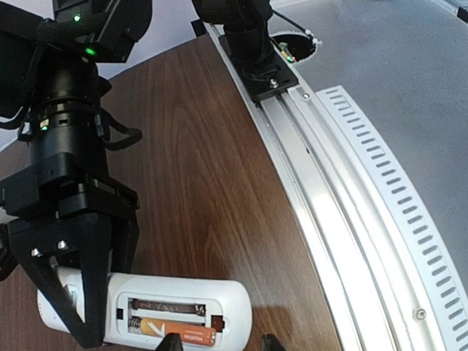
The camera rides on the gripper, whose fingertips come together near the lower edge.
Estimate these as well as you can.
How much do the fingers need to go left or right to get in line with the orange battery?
Left: 1.4 cm
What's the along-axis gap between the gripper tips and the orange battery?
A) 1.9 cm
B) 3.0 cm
B)
